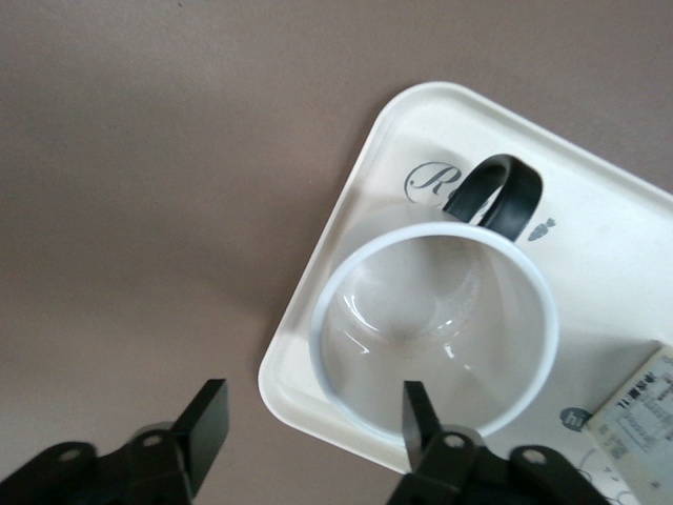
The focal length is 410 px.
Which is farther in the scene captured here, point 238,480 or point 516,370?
point 238,480

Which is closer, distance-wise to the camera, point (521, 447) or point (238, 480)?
point (521, 447)

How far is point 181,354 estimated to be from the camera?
0.864 ft

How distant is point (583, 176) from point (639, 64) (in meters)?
0.06

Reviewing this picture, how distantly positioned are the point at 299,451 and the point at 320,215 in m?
0.17

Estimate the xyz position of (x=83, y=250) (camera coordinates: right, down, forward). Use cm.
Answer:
(-15.7, -0.4, 24.8)

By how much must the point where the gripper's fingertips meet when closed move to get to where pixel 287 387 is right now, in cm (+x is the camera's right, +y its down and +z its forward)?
(-2.3, 2.1, 9.6)

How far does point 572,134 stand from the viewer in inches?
8.64

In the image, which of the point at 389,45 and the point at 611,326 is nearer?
the point at 389,45

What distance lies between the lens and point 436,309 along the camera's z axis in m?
0.24

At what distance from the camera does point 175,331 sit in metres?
0.26

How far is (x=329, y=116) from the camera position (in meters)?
0.22

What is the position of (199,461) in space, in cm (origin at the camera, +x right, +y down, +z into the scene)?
(-4.4, 6.4, 12.7)

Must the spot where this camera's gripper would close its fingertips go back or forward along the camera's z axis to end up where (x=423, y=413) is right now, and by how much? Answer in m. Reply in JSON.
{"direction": "back", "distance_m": 0.035}

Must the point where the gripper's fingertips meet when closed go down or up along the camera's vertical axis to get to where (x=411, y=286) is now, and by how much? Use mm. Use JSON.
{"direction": "up", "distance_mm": 45}

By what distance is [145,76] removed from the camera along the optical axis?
0.22 m

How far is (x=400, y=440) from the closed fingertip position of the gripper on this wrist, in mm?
40

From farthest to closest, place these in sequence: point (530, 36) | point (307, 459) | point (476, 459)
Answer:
point (307, 459) → point (530, 36) → point (476, 459)

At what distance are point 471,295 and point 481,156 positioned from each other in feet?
0.26

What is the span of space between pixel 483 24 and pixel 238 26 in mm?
127

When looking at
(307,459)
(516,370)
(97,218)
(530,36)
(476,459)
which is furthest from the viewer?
(307,459)

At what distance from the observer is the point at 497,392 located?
17.9 centimetres

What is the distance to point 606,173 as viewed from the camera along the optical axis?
22.0 cm

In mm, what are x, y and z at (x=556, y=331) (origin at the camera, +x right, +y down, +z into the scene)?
(83, 29, 155)

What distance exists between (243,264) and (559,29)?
0.699 feet

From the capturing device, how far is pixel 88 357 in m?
0.27

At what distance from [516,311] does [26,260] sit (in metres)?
0.28
